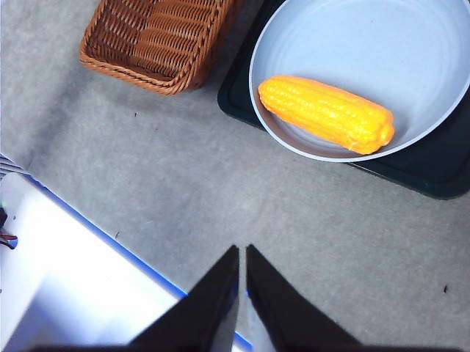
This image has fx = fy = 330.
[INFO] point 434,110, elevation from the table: 0.8 inches.
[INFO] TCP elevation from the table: 7.8 inches.
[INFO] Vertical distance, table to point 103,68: 2.4 inches.
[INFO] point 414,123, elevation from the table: 0.6 inches.
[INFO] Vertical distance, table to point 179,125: 0.0 inches.
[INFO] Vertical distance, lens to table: 12.4 inches.
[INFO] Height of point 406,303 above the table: 0.0 inches.
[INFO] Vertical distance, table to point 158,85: 2.4 inches.
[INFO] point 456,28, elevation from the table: 0.8 inches.
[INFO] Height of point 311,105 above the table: 1.8 inches.
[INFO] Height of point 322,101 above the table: 1.9 inches.
